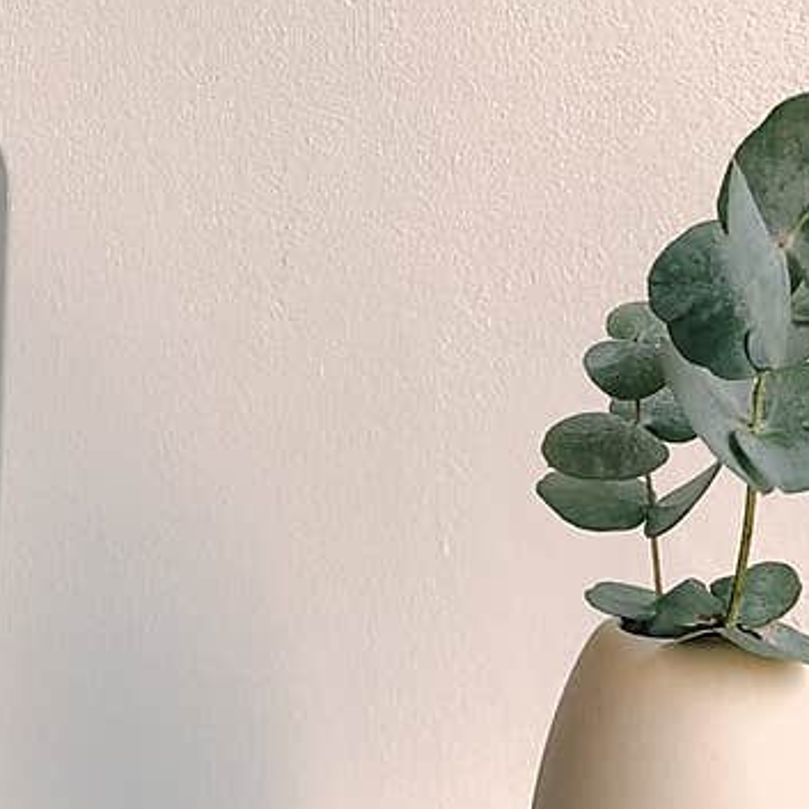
Prompt: how about the eucalyptus sprig at x=734, y=367, is it farther than 40 cm from the camera
Response: yes

Prompt: The plant stem at x=750, y=512 and the surface at x=487, y=436: which of them is farther from the lens?
Response: the surface at x=487, y=436

Prompt: Can you see whether the surface at x=647, y=794 or the surface at x=484, y=768 is farther from the camera?
Response: the surface at x=484, y=768

Prompt: How far is the surface at x=512, y=342 from where the picture was taken (cm)? A rough figure will do.
Response: 94 cm

Prompt: How far off is the plant stem at x=750, y=512 from the eucalyptus sprig at x=734, y=367 (cm)? A rough figure will do.
Response: 4 cm

Prompt: For the log: distance between the surface at x=647, y=794 and the surface at x=487, y=436 (cm)? A rough figure will do.
Response: 30 cm

